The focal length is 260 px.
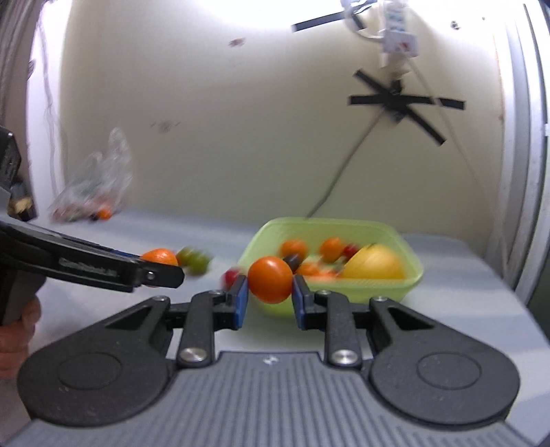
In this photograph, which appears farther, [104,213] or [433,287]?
[104,213]

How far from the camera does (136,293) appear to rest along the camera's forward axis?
0.899 ft

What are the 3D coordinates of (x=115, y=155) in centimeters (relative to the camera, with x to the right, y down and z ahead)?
(-42.1, -18.1, 59.2)

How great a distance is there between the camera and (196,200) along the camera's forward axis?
1.949 feet

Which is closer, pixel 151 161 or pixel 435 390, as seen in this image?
pixel 435 390

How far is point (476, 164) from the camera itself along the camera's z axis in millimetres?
375

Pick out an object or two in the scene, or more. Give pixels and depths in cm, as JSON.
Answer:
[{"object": "green basket", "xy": [409, 285], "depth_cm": 19.3}]

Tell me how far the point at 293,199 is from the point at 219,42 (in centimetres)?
38.9

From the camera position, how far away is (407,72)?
1.208 feet

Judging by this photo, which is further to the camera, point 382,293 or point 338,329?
point 382,293

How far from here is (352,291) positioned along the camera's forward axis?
20.0 cm

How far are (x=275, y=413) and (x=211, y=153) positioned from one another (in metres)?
0.554

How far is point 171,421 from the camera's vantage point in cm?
3.5

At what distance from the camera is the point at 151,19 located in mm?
470

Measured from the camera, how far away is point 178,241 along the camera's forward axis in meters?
0.439

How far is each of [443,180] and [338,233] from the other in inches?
10.36

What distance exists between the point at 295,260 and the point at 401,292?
144 mm

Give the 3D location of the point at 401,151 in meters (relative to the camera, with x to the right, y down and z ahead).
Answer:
(0.247, -0.132, 0.423)
